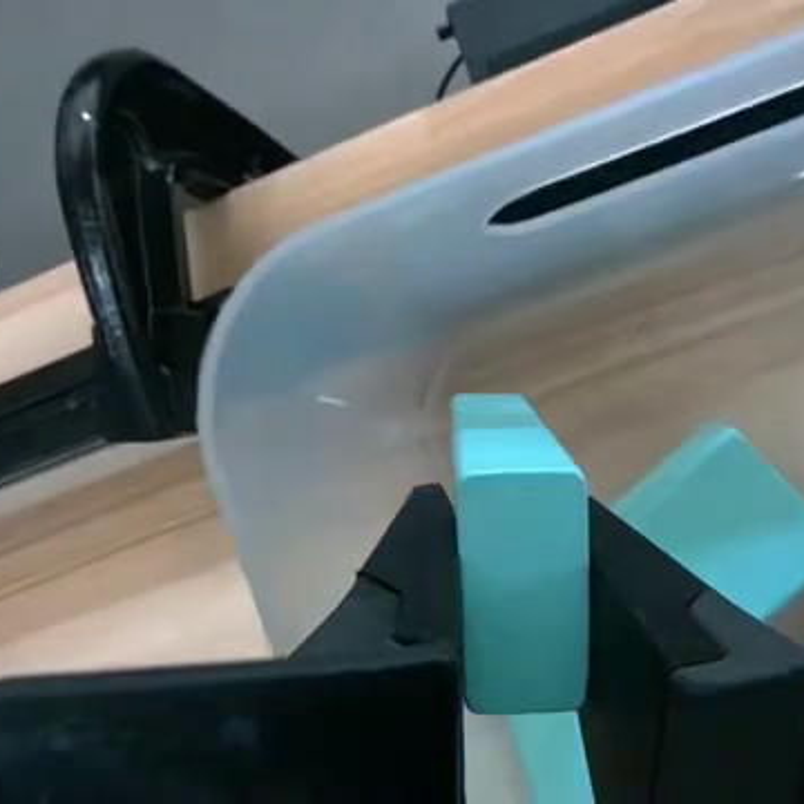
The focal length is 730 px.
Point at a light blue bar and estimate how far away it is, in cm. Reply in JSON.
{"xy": [519, 557], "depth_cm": 7.9}
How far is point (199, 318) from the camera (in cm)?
15.1
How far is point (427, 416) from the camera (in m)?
0.164
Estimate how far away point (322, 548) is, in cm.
16.6
